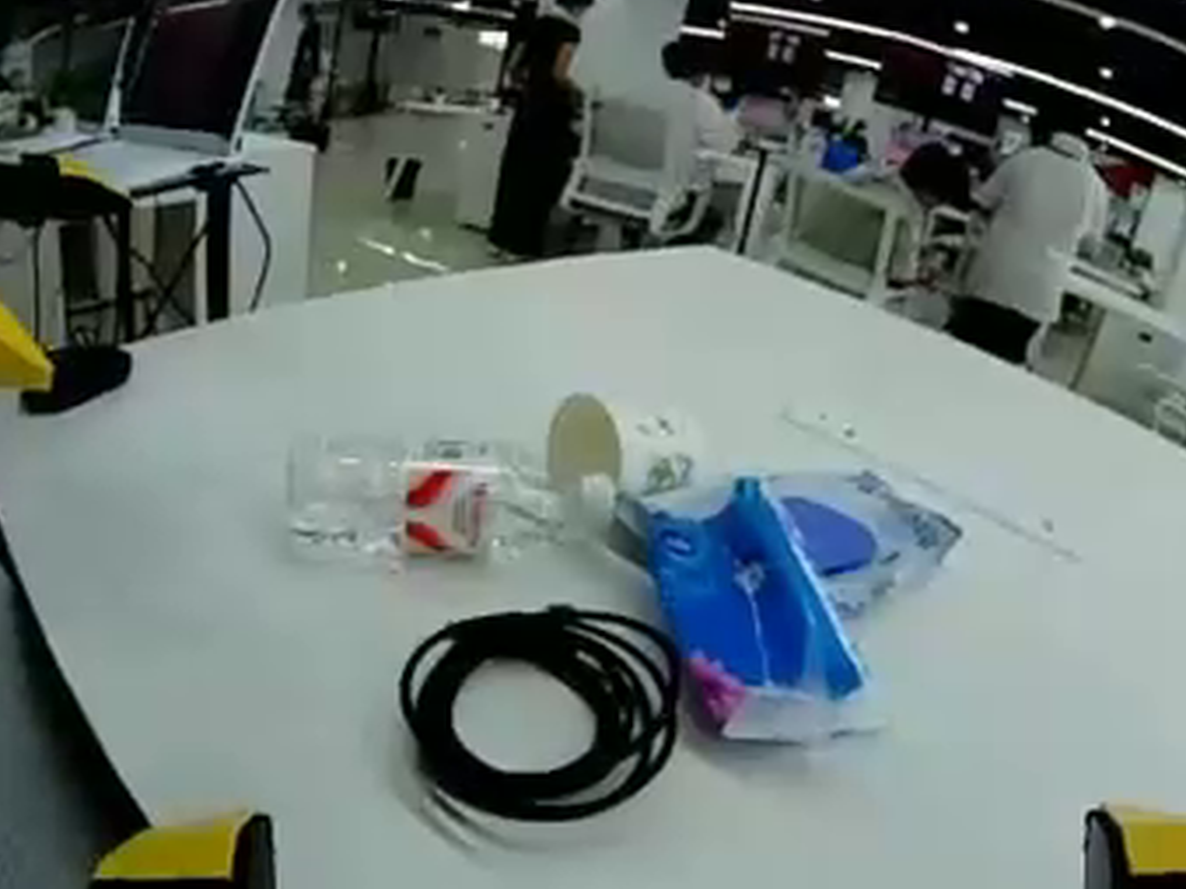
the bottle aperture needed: 6 cm
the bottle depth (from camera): 35 cm
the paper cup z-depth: 42 cm
